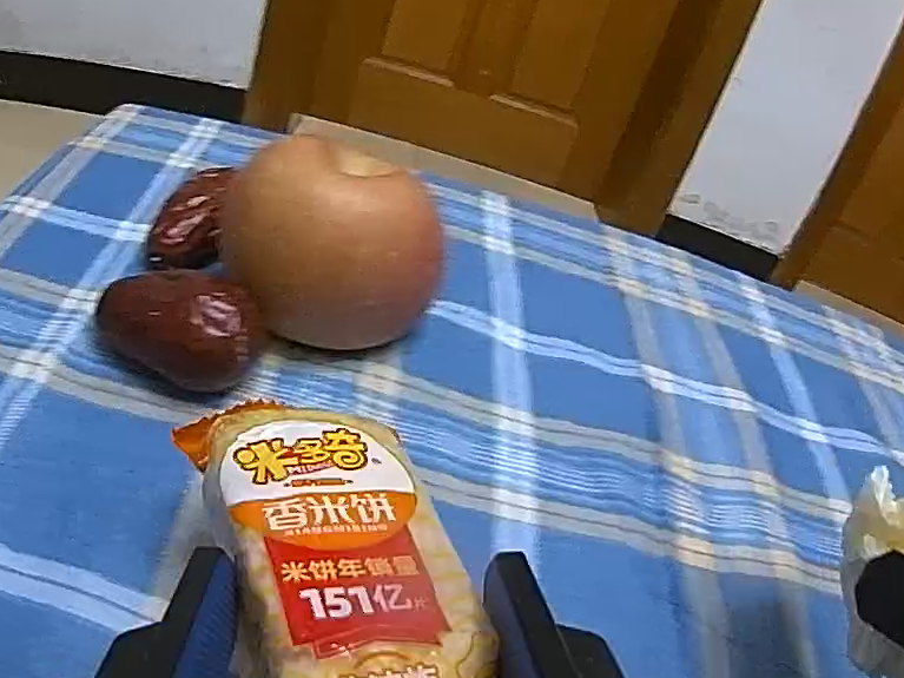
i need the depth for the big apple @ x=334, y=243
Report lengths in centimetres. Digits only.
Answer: 20.9
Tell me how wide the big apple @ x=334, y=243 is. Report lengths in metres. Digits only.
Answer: 0.074
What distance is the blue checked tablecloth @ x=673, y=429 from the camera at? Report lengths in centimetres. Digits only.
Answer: 25.7
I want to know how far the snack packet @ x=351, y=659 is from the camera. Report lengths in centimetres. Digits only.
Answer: 9.8
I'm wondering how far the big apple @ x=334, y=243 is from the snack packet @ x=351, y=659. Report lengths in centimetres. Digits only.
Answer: 13.7
